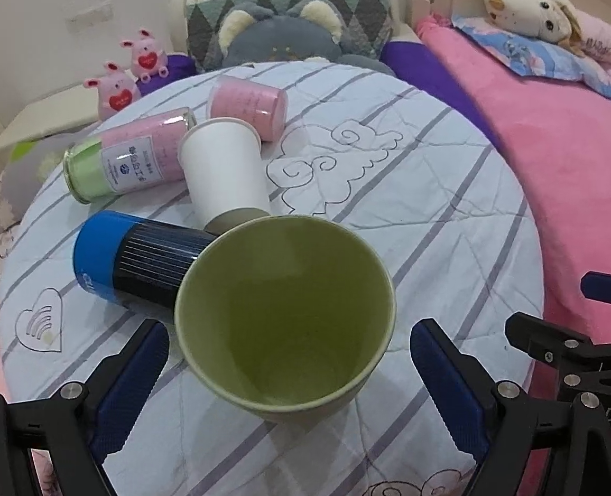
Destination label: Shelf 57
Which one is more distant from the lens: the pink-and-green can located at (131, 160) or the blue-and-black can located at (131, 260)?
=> The pink-and-green can
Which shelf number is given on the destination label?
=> The destination label gives shelf number 57.
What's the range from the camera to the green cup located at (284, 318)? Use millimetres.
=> 175 mm
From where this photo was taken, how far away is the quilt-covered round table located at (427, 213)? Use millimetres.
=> 251 mm
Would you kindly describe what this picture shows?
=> The picture shows a green cup between black gripper fingers above a round, cloth-covered table holding cans and a white cup, with plush toys and pink bedding in the background.
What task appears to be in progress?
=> A gripper appears to be picking up or placing a green cup.
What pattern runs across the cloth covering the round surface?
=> The cloth is marked with grey diagonal stripes on a white background.
